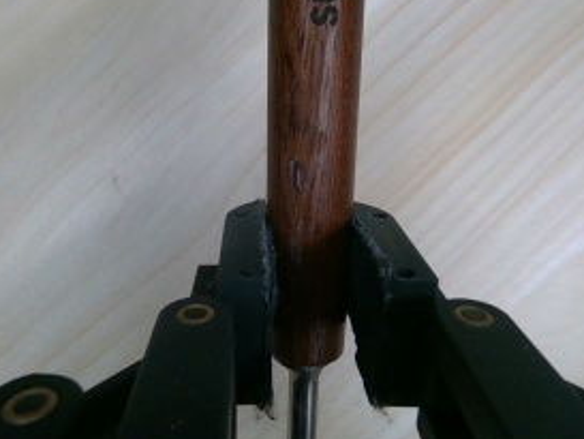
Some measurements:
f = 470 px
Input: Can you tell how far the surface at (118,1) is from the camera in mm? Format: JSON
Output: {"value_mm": 166}
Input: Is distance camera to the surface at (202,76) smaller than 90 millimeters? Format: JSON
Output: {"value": false}
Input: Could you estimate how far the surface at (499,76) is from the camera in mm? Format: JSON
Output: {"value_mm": 175}
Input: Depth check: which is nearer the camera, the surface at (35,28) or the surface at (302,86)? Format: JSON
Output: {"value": "surface at (302,86)"}
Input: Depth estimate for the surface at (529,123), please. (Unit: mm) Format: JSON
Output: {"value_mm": 175}
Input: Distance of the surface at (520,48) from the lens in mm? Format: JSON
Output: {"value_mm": 176}
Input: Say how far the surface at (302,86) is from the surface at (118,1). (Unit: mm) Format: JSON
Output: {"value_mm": 118}
